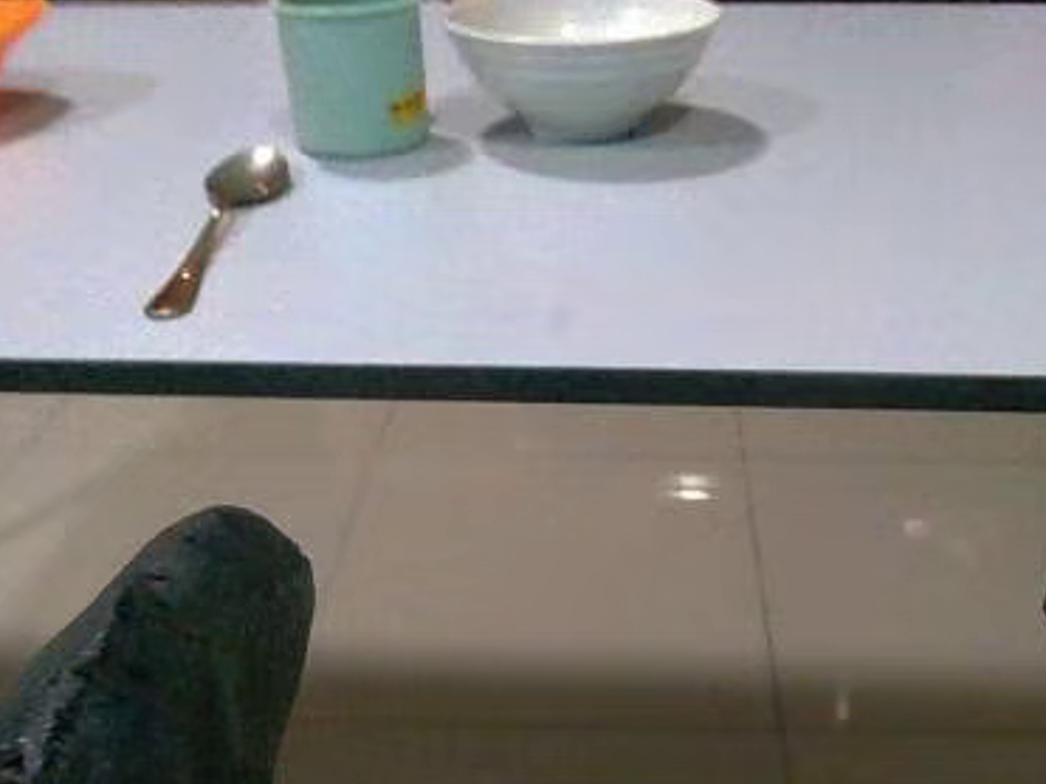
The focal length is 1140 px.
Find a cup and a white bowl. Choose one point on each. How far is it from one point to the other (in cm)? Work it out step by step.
Cup: at (353, 49), depth ≈ 54.4 cm
White bowl: at (579, 83), depth ≈ 53.2 cm
Gap across the image ≈ 11.1 cm
Depth gap = 54.4 - 53.2 = 1.2 cm
Total distance = √(gap across the image² + depth gap²) = √(11.1² + 1.2²) = 11.2 cm
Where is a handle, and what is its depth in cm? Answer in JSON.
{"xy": [170, 303], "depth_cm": 44.5}
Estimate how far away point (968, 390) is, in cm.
39.7
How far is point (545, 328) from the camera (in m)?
0.423
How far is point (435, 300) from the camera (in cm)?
44.2
